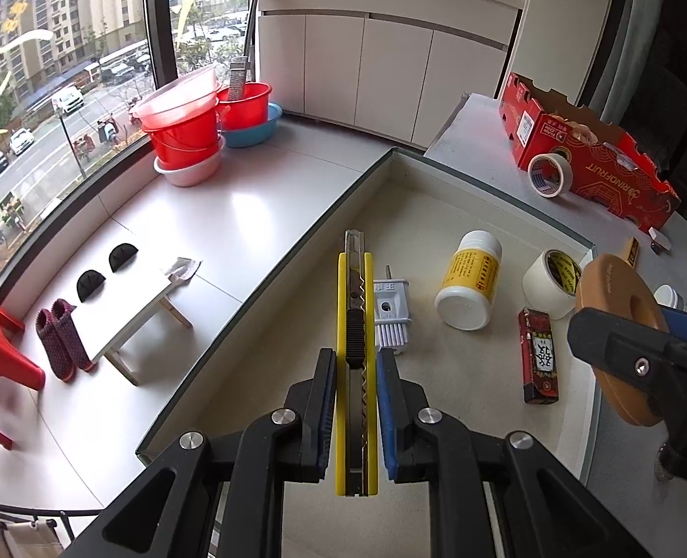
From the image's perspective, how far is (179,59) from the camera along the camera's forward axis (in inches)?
39.15

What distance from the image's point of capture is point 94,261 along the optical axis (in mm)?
869

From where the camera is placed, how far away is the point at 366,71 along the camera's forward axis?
107.1 cm

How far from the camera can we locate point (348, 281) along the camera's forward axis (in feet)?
0.457

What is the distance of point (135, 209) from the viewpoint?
1031mm

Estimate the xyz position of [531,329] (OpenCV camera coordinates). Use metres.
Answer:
(0.124, 0.033, 0.171)

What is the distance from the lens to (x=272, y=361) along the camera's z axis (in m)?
0.162

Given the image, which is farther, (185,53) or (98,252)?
(185,53)

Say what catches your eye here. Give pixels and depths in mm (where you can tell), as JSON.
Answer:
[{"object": "big window", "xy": [66, 94]}, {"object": "white floor", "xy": [204, 222], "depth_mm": 993}]

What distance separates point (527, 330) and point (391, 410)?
0.143m

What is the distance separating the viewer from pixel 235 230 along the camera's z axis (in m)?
0.975

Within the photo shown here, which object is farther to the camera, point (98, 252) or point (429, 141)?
point (429, 141)

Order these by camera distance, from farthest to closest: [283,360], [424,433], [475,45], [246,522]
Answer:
[475,45]
[283,360]
[424,433]
[246,522]

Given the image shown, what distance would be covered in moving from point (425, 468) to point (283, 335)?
0.403 ft

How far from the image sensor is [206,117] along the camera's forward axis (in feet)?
3.128

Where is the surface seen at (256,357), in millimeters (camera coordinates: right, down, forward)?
(-49, 44, 162)

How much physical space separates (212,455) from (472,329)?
0.155m

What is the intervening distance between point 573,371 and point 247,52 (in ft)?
5.088
